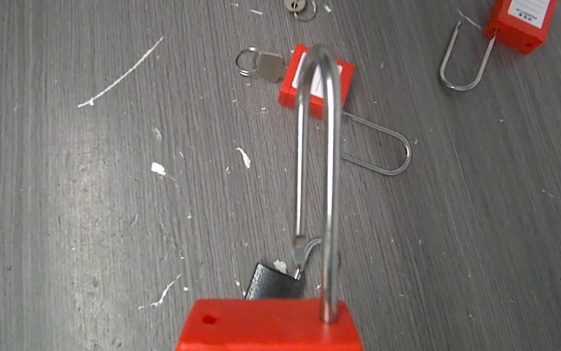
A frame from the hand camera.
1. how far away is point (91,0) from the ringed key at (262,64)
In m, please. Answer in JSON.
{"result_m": 0.142}
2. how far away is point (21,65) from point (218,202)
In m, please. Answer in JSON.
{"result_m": 0.175}
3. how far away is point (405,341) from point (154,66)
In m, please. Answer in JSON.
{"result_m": 0.251}
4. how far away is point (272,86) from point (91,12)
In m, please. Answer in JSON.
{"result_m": 0.151}
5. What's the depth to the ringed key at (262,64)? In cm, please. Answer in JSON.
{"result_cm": 28.7}
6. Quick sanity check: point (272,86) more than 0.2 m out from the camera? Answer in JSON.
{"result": true}
